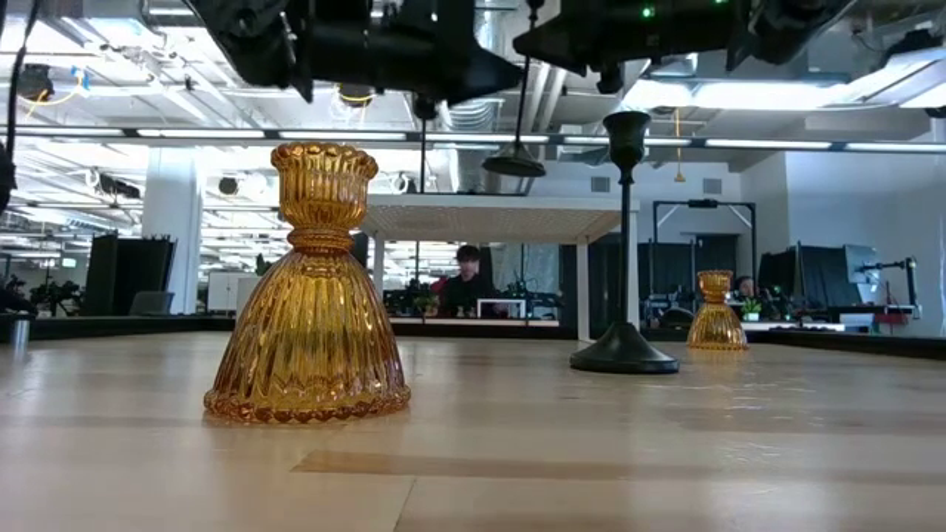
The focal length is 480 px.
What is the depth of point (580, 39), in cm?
42.3
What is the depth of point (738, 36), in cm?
40.9
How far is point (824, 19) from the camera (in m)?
0.391
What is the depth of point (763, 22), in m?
0.414
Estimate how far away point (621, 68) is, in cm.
53.4
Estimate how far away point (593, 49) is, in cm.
45.8
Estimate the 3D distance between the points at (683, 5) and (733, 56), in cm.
6.3
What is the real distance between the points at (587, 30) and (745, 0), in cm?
13.8
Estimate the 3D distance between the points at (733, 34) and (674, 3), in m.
0.057
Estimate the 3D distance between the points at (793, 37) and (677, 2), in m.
0.100
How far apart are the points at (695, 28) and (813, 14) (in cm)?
8.9
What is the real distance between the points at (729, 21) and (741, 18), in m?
0.009
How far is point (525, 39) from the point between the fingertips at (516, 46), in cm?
1.5
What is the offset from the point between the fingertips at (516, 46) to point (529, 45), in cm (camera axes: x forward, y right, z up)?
-1.6, 1.2, -0.6
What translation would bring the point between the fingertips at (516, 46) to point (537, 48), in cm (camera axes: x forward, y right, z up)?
-2.2, 1.9, -1.1
